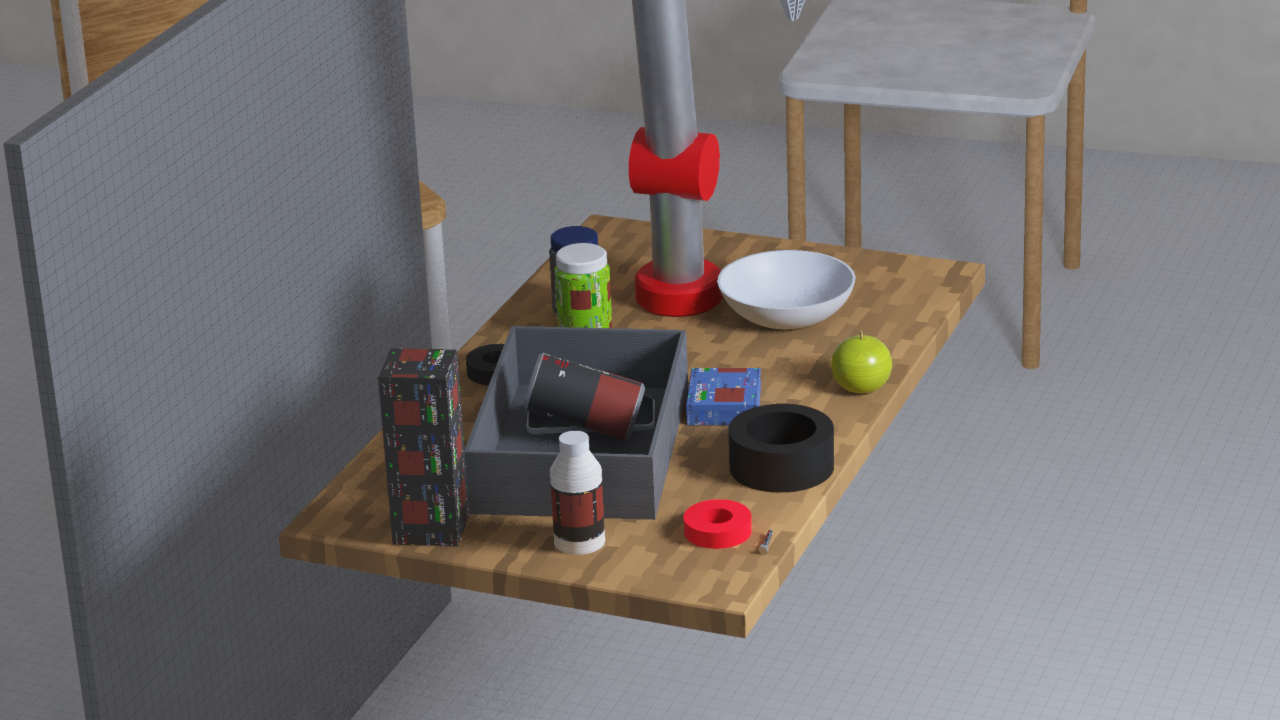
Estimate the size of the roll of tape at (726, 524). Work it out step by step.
Physical span: about 6.9 cm
Edge pixels: (684, 524), (751, 524)
Span in the image = 751 - 684 = 67 px
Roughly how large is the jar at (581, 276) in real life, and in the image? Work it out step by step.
Physical span: about 9.8 cm
Edge pixels: (580, 243), (584, 327)
Span in the image = sqrt((584 - 580)^2 + (327 - 243)^2) = 84 px
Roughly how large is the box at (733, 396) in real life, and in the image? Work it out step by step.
Physical span: about 7.9 cm
Edge pixels: (688, 396), (759, 396)
Span in the image = 759 - 688 = 71 px
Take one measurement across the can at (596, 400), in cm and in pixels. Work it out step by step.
Physical span: about 12.1 cm
Edge pixels: (531, 380), (637, 413)
Span in the image = sqrt((637 - 531)^2 + (413 - 380)^2) = 111 px
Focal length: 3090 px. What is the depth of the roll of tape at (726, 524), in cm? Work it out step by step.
Depth = focal length * physical span / span in the image = 3090 * 6.9 / 67 = 318.2 cm
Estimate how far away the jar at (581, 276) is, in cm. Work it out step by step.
Depth = focal length * physical span / span in the image = 3090 * 9.8 / 84 = 360.5 cm
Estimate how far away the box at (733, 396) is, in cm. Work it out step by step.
Depth = focal length * physical span / span in the image = 3090 * 7.9 / 71 = 343.8 cm
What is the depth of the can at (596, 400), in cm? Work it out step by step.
Depth = focal length * physical span / span in the image = 3090 * 12.1 / 111 = 336.8 cm
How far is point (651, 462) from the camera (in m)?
3.227
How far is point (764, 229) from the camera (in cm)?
543.3
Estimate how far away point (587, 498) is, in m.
3.173
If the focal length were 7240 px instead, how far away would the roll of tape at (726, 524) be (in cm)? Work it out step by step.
Depth = focal length * physical span / span in the image = 7240 * 6.9 / 67 = 745.6 cm
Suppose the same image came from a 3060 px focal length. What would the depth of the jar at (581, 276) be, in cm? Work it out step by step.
Depth = focal length * physical span / span in the image = 3060 * 9.8 / 84 = 357.0 cm
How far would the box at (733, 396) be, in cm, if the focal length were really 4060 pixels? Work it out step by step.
Depth = focal length * physical span / span in the image = 4060 * 7.9 / 71 = 451.7 cm
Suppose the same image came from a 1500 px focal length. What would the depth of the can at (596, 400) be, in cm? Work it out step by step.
Depth = focal length * physical span / span in the image = 1500 * 12.1 / 111 = 163.5 cm
